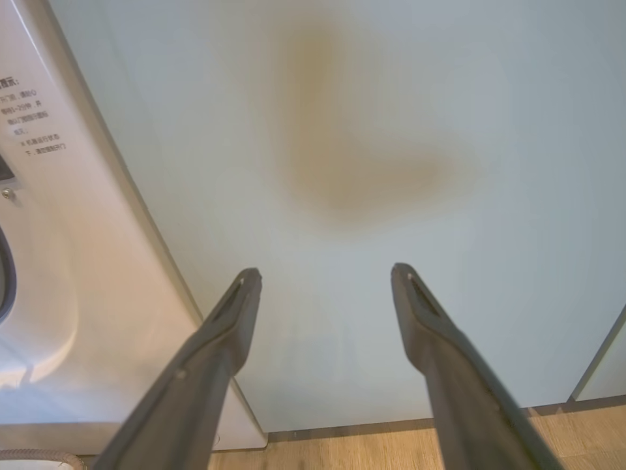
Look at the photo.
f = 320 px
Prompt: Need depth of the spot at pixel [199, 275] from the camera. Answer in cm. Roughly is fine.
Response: 27 centimeters

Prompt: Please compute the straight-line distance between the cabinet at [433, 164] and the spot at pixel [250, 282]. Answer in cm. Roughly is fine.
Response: 16 centimeters

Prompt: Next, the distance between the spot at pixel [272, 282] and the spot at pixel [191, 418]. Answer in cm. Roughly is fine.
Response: 21 centimeters

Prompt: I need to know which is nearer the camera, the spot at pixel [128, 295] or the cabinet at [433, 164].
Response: the cabinet at [433, 164]

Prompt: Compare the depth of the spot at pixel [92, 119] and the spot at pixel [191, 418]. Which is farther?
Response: the spot at pixel [92, 119]

